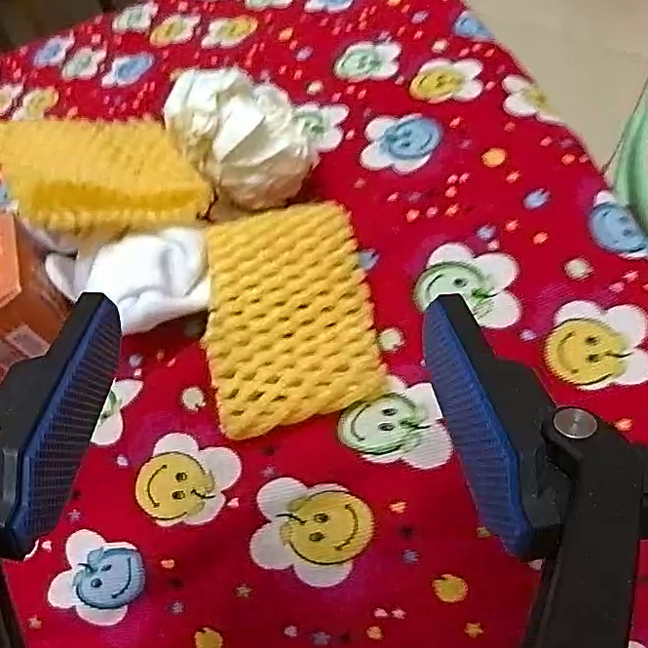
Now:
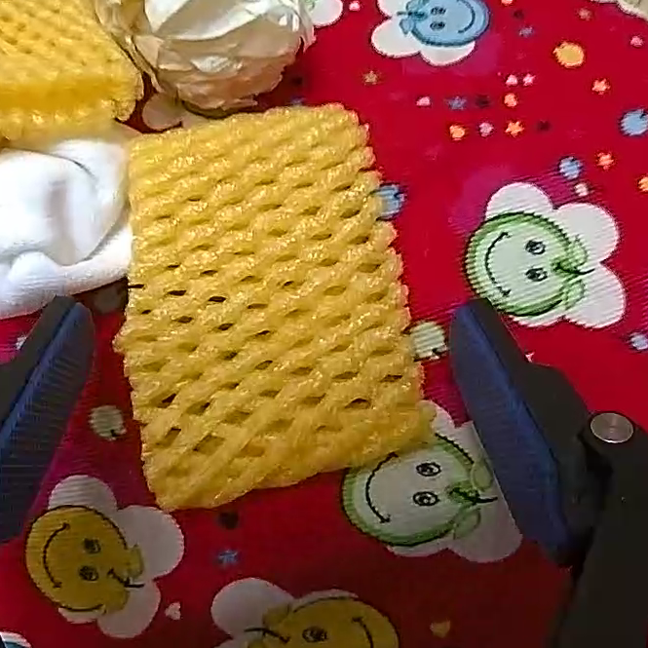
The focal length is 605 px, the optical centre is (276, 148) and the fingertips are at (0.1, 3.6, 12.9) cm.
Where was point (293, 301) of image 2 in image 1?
[303, 315]
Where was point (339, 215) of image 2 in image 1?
[330, 266]
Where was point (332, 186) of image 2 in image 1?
[327, 249]
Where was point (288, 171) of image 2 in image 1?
[301, 242]
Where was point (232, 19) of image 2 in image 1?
[266, 152]
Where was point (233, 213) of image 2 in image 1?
[269, 267]
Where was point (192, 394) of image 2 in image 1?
[245, 369]
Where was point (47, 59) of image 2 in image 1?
[152, 177]
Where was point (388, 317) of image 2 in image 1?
[359, 321]
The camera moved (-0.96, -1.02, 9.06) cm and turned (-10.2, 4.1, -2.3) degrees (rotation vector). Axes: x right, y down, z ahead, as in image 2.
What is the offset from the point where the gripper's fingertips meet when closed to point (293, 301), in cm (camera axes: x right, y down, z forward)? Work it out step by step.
Match in image 1: (303, 315)
Lens distortion: small
Without the rotation = (303, 315) rotated by (10.2, -4.1, 2.3) degrees = (255, 203)
Parallax in y = 203 - 301 = -98 px
Pixels from centre = 203 - 148 = 55 px
Depth = (focal length × move down - pixels from centre × move ahead) / parallax = (605 × (-1.02) - 55 × 9.06) / (-98) = (-617.1 - 498.3) / (-98) = -1115.4 / (-98) = 11.4 cm
Right of the camera = (x - centre x) × depth / focal length = (293 - 276) × 11.4 / 605 = 0.3 cm
Down from the camera = (y - centre y) × depth / focal length = (301 - 148) × 11.4 / 605 = 2.9 cm
From the fingertips = (right, down, depth) - fingertips = (0.3, 2.9, 11.4) - (0.1, 3.6, 12.9) = (0.2, -0.7, -1.5) cm
Between the fingers? maybe
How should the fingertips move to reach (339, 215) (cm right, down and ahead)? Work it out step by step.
Match in image 1: (330, 266)
Lens distortion: small
Without the rotation = (330, 266) rotated by (10.2, -4.1, 2.3) degrees = (283, 158)
Parallax in y = 158 - 215 = -57 px
Pixels from centre = 158 - 148 = 10 px
Depth = (focal length × move down - pixels from centre × move ahead) / parallax = (605 × (-1.02) - 10 × 9.06) / (-57) = (-617.1 - 90.6) / (-57) = -707.7 / (-57) = 12.4 cm
Right of the camera = (x - centre x) × depth / focal length = (339 - 276) × 12.4 / 605 = 1.3 cm
Down from the camera = (y - centre y) × depth / focal length = (215 - 148) × 12.4 / 605 = 1.4 cm
From the fingertips = (right, down, depth) - fingertips = (1.3, 1.4, 12.4) - (0.1, 3.6, 12.9) = (1.2, -2.2, -0.5) cm
Between the fingers? no
